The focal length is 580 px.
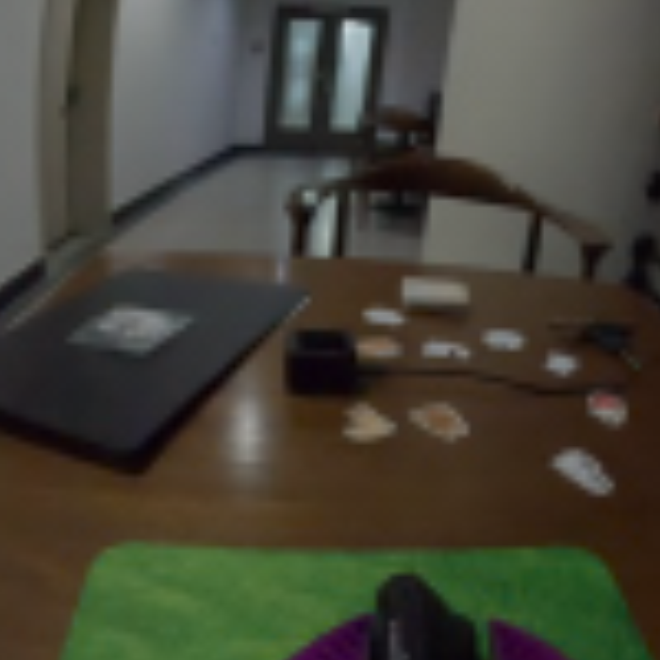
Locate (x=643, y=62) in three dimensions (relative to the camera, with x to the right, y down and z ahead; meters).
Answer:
(0.776, -0.746, 1.244)

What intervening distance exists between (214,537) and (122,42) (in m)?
3.824

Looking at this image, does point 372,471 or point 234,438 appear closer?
point 372,471

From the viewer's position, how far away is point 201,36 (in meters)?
4.650

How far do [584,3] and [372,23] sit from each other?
17.538 feet

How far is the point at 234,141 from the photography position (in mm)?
6478

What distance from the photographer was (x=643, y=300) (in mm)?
670

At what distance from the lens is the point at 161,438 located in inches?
13.66

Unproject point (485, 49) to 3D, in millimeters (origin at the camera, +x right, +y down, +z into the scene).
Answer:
(398, -810, 1459)

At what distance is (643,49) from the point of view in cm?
123.2

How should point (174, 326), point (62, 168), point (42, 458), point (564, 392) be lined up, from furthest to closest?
1. point (62, 168)
2. point (174, 326)
3. point (564, 392)
4. point (42, 458)

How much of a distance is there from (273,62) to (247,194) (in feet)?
8.131

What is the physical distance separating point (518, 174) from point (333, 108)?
5313mm

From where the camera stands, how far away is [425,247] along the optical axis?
188.1 centimetres

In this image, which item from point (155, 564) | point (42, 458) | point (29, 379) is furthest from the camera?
point (29, 379)

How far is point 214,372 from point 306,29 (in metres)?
6.549

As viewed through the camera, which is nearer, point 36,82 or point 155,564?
point 155,564

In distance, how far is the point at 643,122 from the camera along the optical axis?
1.302 meters

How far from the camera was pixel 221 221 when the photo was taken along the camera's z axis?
3759 mm

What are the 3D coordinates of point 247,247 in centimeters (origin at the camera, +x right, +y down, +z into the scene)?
(-47.1, -47.0, 321.7)

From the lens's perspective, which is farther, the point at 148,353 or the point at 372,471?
the point at 148,353

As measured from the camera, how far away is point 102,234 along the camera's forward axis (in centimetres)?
348.4

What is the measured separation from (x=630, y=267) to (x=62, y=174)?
320.7 cm
